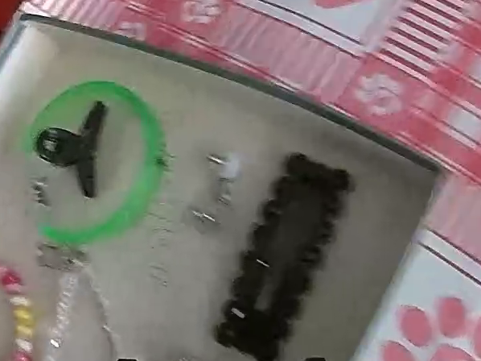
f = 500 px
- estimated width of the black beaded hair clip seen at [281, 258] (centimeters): 3
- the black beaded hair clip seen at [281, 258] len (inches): 3
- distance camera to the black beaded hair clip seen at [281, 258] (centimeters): 19
